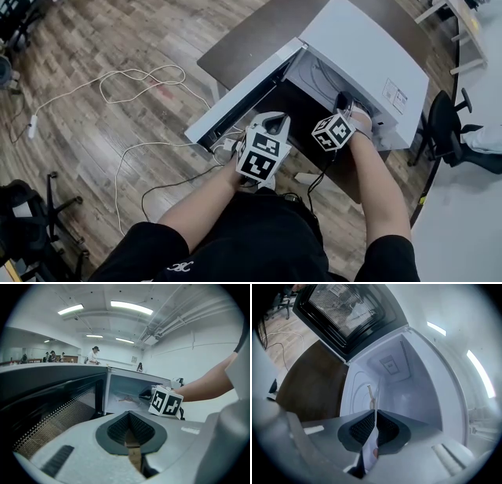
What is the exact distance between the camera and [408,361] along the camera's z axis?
0.675 feet

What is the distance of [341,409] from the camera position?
0.135m

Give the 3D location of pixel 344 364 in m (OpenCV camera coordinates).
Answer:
(-0.131, -0.067, 0.208)

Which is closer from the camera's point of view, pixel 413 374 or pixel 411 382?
pixel 413 374

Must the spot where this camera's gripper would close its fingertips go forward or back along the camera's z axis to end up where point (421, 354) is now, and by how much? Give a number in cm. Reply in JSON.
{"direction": "back", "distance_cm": 3.3}

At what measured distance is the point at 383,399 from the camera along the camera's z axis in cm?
29.9

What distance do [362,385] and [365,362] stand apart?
0.282 ft

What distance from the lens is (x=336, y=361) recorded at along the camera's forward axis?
0.597 feet

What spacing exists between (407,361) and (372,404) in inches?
8.56

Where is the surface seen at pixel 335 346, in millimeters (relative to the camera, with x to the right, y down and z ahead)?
(-136, -115, 151)

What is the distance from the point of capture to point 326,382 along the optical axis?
0.146 metres

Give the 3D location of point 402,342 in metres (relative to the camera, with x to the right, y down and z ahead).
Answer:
(0.069, -0.108, 0.140)

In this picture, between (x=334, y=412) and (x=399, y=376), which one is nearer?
(x=334, y=412)

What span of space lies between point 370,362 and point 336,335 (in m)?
0.148

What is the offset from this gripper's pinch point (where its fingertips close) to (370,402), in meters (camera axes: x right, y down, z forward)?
(-0.019, 0.030, 0.117)

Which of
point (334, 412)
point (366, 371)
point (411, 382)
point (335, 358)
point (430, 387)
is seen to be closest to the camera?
point (430, 387)

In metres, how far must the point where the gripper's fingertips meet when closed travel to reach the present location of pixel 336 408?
0.128

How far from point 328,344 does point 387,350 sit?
0.197 meters

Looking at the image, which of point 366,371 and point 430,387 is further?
point 366,371

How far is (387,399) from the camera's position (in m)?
0.332

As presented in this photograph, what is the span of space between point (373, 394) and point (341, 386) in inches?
5.11

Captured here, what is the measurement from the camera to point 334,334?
0.417ft

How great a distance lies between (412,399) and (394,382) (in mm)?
151

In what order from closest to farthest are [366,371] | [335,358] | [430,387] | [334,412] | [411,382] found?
1. [430,387]
2. [334,412]
3. [335,358]
4. [366,371]
5. [411,382]

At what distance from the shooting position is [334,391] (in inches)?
6.36

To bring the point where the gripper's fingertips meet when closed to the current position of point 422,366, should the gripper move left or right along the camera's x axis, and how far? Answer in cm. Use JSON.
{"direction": "right", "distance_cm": 7.4}

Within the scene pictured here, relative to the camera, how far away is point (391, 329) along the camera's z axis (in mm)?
120
